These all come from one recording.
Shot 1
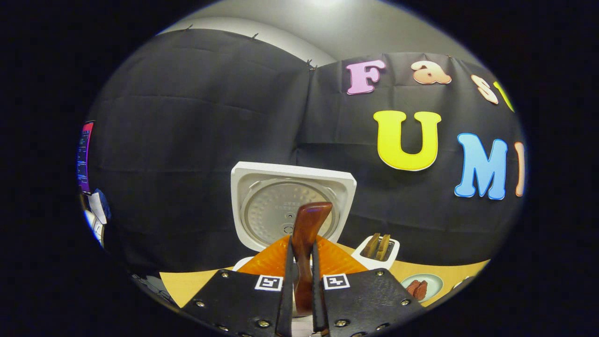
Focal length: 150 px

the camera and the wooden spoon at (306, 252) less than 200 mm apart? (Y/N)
Y.

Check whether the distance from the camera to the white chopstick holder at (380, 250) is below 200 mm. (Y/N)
N.

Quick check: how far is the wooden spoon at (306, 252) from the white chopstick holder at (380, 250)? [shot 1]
Roughly 348 mm.

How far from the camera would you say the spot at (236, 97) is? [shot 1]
Roughly 737 mm.

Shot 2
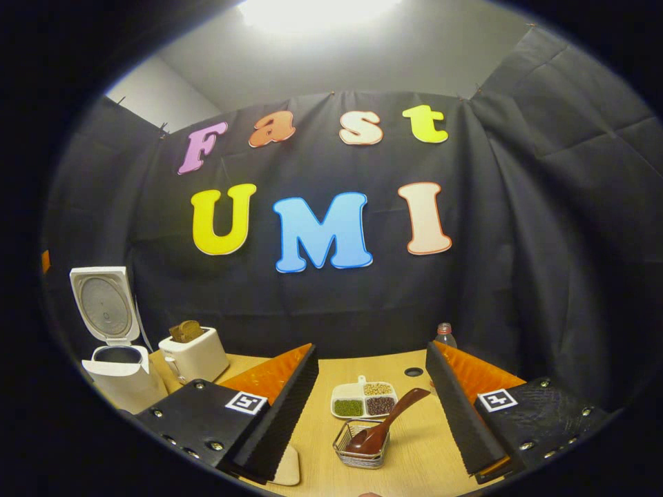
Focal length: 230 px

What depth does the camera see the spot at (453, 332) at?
Roughly 727 mm.

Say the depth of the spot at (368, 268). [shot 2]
Roughly 802 mm.

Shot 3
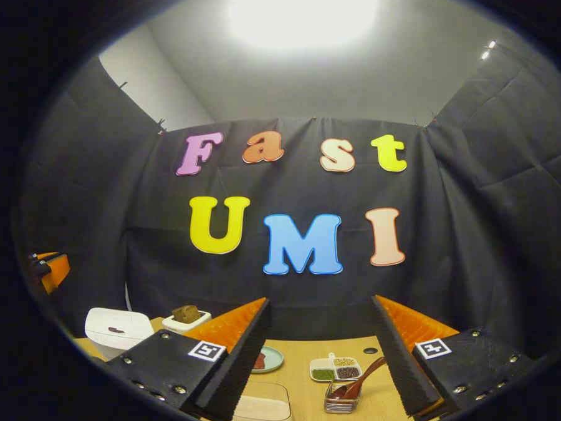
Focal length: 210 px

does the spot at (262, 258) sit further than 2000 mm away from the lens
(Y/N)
N.

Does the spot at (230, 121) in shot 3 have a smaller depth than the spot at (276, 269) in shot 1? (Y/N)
N.

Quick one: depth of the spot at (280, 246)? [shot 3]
Roughly 940 mm.

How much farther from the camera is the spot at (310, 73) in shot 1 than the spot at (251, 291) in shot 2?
293 mm.

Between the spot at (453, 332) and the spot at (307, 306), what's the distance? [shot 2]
Roughly 594 mm.

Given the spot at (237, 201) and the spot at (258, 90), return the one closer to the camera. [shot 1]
The spot at (237, 201).

